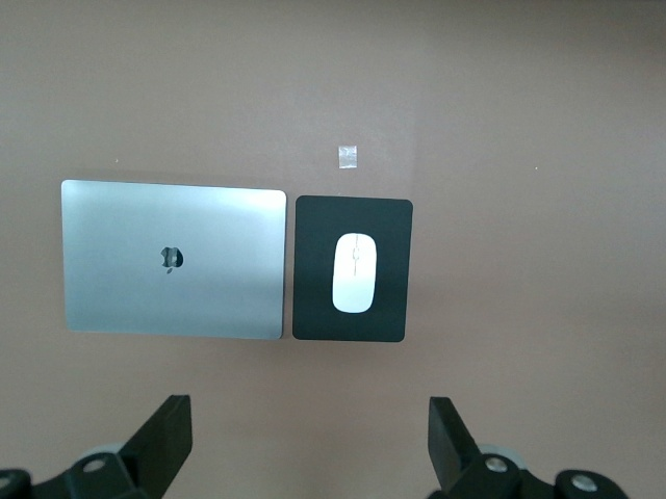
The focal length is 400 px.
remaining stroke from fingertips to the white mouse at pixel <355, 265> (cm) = 40.9
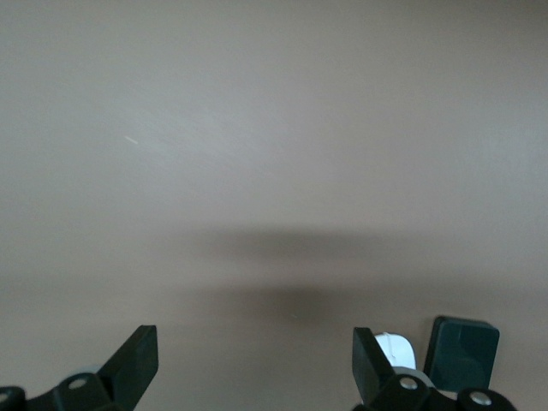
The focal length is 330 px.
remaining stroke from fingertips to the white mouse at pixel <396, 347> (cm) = 19.8
